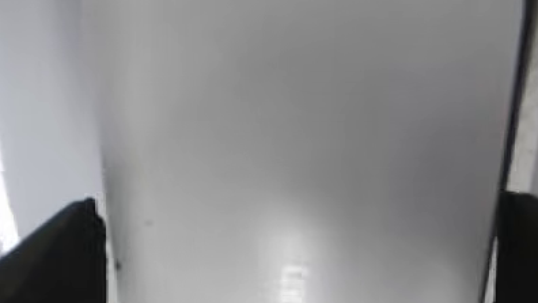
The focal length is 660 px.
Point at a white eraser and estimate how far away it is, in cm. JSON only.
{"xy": [302, 155], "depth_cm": 10.4}
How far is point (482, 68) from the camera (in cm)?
10.1
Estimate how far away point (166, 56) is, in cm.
9.9
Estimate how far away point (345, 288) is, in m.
0.113
